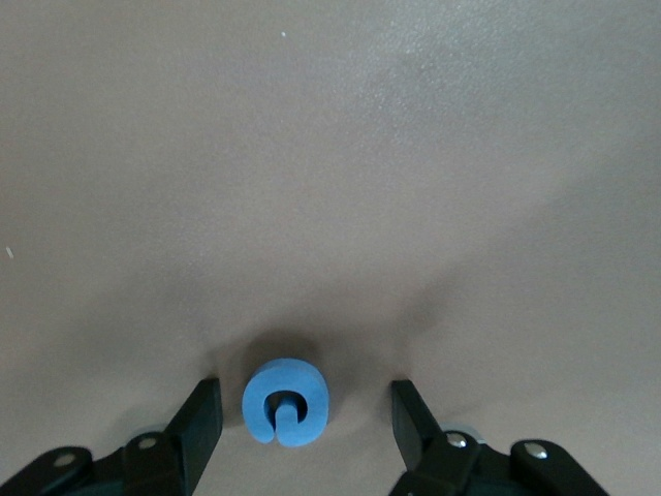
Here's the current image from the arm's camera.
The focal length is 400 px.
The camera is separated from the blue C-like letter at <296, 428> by 14.4 cm.
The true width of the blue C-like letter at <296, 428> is 3.1 cm.
